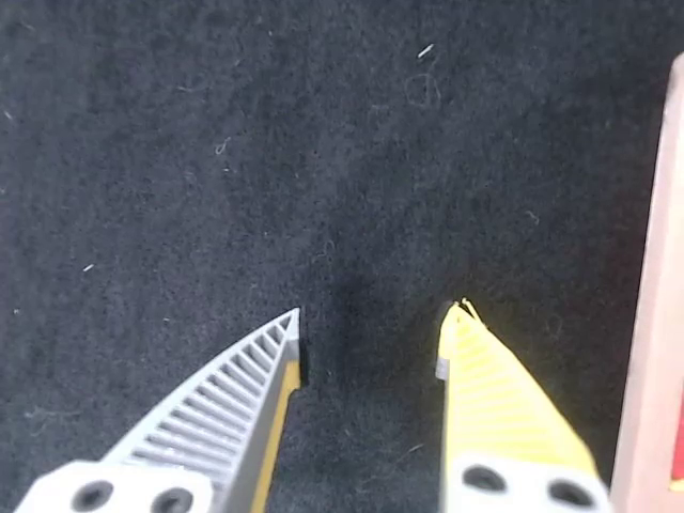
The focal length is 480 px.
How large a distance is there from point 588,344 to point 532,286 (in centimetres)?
2.1

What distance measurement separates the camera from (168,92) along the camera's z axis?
0.14 metres

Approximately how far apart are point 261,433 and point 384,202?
72mm

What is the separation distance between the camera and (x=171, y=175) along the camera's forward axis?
0.477ft

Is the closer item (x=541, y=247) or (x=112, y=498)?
(x=112, y=498)

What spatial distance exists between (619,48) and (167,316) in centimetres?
14.7

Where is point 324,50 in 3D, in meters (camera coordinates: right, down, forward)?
(-0.002, -0.057, 0.139)

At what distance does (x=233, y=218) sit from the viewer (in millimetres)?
143

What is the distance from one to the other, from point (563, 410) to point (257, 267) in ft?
0.31

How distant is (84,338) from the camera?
0.15 metres

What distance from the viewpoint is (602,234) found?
0.431ft

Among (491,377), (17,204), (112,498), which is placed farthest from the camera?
(17,204)

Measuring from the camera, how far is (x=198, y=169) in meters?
0.14

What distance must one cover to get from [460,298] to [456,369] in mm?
35

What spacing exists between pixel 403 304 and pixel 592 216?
0.06 metres

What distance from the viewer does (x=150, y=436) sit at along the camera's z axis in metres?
0.09

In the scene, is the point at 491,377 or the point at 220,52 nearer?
the point at 491,377

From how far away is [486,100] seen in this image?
0.13 metres

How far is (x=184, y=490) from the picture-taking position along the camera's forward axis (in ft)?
0.23

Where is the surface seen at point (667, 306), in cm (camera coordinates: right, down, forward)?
(8.2, 1.4, 11.8)

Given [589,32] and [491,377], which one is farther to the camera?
[589,32]

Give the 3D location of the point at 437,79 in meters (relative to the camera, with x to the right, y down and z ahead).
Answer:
(0.030, -0.047, 0.135)

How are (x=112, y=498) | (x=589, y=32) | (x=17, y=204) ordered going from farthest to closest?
(x=17, y=204) > (x=589, y=32) > (x=112, y=498)
